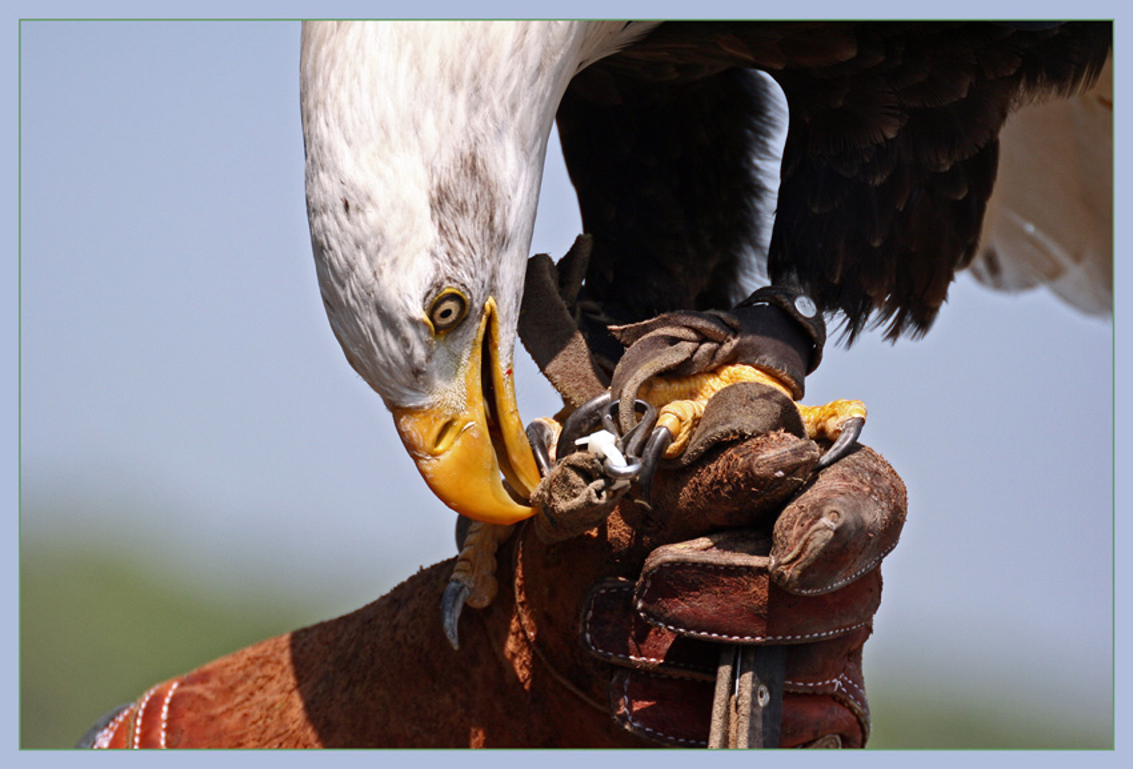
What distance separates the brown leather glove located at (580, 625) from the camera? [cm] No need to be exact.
50

